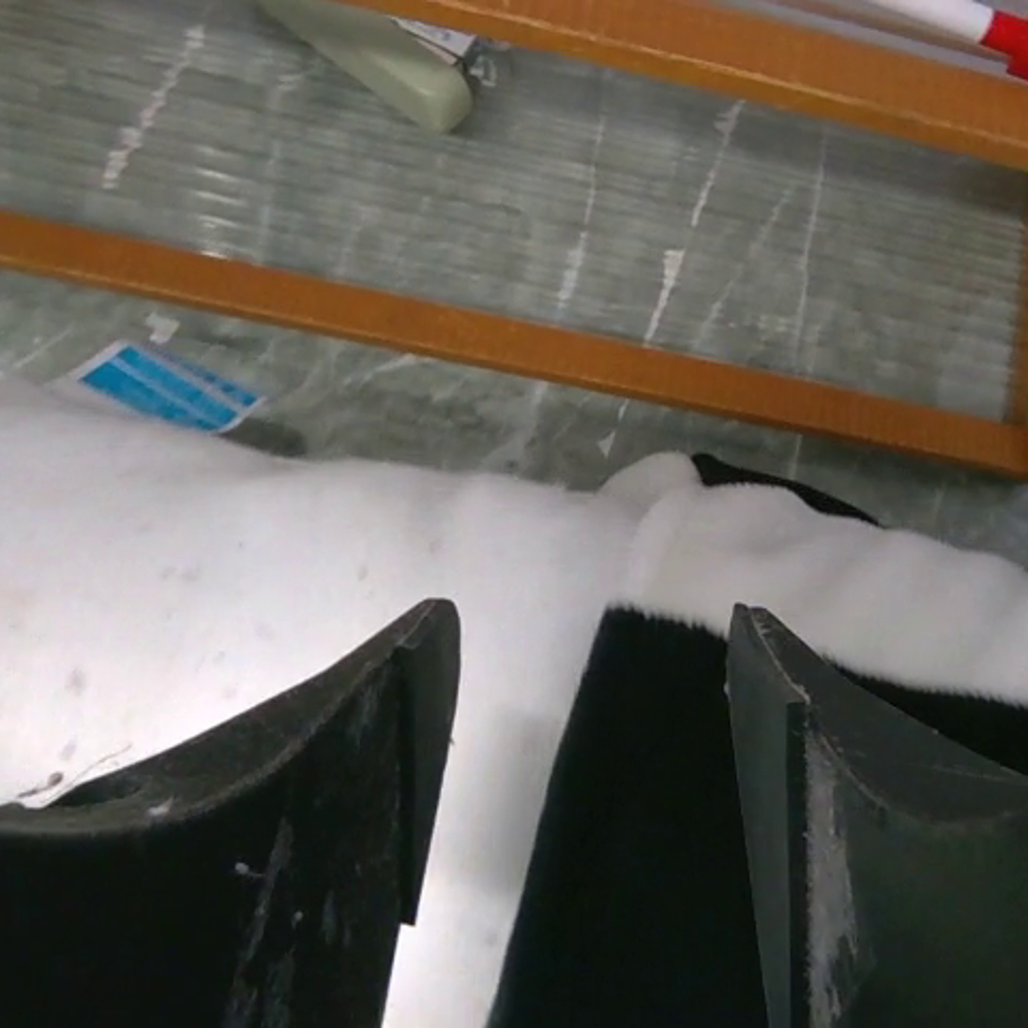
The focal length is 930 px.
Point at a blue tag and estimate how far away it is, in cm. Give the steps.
Location: (161, 386)
Opposite edges: (94, 356), (241, 423)
Size in pixels = sqrt((241 - 94)^2 + (423 - 356)^2) = 162 px
Actual size: about 6.0 cm
Distance from the camera = focal length * actual size / size in pixels = 930 * 6.0 / 162 = 34.4 cm
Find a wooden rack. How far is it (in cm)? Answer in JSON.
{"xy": [457, 330], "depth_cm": 35.7}
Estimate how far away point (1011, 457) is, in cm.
37.6
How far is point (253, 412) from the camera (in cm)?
36.0
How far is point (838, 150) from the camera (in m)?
0.416
